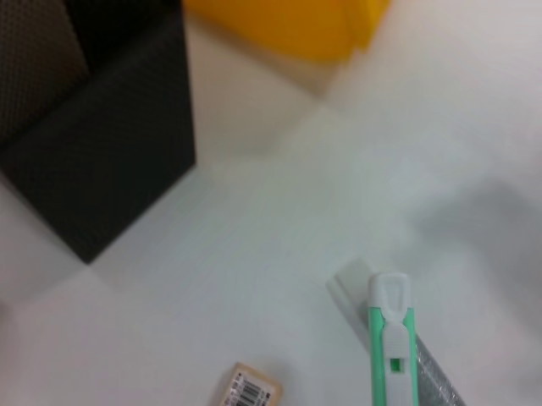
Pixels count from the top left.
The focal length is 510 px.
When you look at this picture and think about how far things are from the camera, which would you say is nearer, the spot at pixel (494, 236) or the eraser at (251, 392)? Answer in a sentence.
The eraser at (251, 392) is in front.
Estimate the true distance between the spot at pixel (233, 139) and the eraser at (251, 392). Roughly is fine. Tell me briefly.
Best guess: 0.12 m.
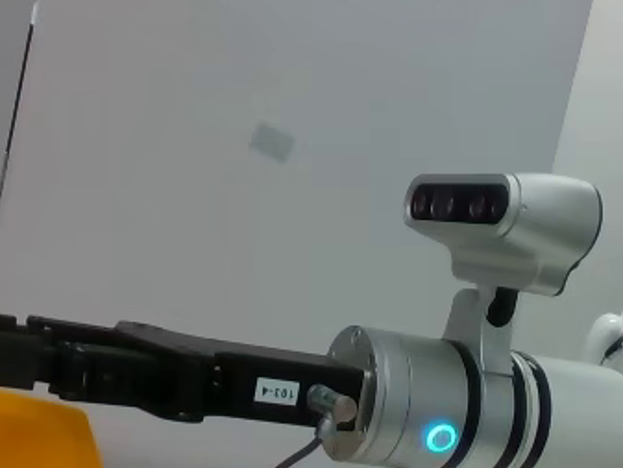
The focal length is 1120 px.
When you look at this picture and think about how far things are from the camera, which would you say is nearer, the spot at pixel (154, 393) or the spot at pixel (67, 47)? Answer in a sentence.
The spot at pixel (154, 393) is in front.
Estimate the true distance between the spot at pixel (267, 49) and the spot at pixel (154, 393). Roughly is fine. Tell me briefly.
Best guess: 0.41 m.
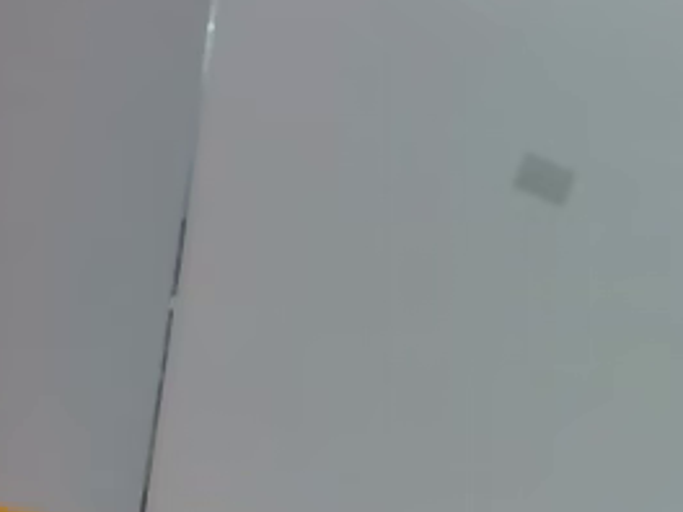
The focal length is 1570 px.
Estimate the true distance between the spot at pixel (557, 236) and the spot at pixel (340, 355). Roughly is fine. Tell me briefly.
Best guess: 0.14 m.
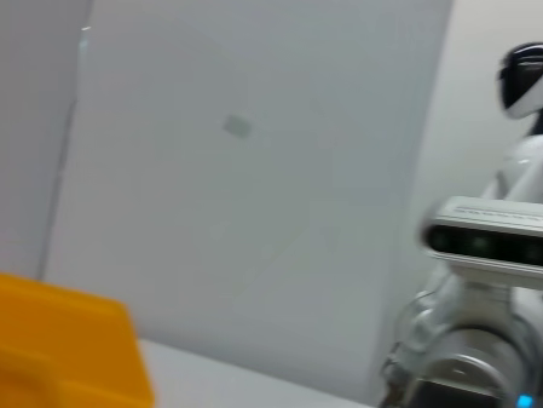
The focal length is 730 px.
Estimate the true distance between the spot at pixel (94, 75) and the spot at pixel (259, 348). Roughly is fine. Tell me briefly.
Best guess: 0.37 m.
